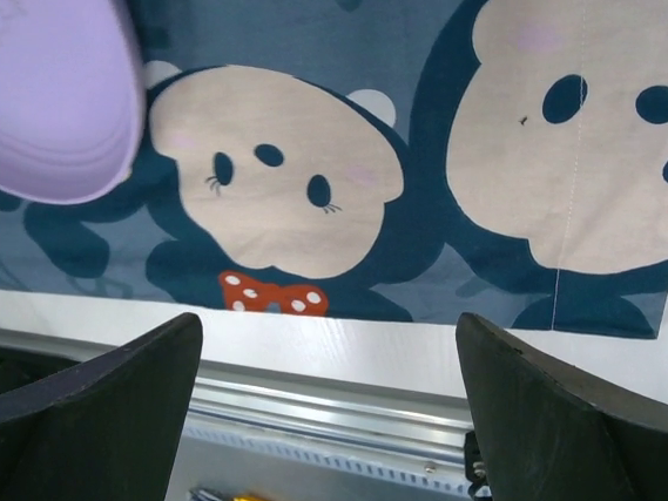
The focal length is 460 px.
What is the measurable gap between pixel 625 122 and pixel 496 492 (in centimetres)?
14.4

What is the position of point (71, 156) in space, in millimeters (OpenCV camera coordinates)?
(-155, -55, 270)

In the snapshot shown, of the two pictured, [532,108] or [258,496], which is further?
[258,496]

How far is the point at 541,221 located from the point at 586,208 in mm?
19

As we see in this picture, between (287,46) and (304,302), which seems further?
(304,302)

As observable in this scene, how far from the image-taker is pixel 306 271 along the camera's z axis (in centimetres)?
28.3

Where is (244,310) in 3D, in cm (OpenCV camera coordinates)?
(-6.3, 4.3, 32.8)

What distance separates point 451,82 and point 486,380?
12.0 cm

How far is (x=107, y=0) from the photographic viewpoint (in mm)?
175

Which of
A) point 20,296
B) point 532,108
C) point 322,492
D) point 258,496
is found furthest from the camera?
point 258,496

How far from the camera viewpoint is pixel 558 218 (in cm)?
20.9

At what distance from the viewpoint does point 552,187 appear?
0.655ft

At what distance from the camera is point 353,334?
0.317 meters

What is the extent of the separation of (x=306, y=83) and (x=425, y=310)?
0.146m

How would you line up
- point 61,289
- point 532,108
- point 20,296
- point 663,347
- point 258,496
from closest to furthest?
point 532,108 < point 663,347 < point 61,289 < point 20,296 < point 258,496

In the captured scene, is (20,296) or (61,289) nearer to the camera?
(61,289)

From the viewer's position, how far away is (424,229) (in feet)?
0.774

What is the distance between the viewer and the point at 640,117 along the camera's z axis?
17.1cm

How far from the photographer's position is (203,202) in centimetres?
27.1

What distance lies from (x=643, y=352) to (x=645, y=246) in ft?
0.260

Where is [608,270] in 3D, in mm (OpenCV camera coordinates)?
(133, 10, 219)

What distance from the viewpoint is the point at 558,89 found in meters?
0.173

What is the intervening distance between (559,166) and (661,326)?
114mm
